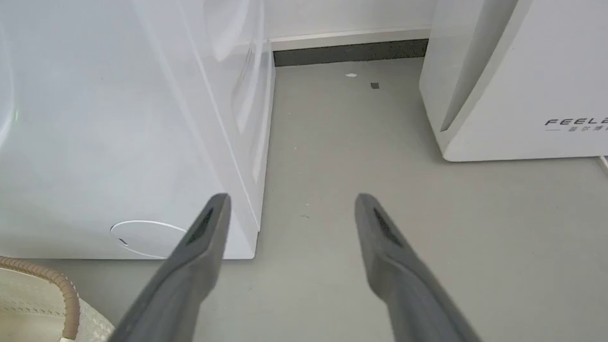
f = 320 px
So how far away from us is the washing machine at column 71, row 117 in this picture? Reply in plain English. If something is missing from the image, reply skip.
The washing machine at column 71, row 117 sits about 22.4 centimeters away.
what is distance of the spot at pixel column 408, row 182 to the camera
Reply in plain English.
It's roughly 53.1 centimeters from the lens.
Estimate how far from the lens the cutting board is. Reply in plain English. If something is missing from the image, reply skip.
skip
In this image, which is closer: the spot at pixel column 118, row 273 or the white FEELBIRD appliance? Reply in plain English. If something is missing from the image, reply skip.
The white FEELBIRD appliance, I think.
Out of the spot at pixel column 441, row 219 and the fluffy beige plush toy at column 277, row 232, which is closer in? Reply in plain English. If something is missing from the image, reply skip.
skip
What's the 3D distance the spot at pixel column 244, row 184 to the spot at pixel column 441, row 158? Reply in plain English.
I'd say 35.7 centimeters.
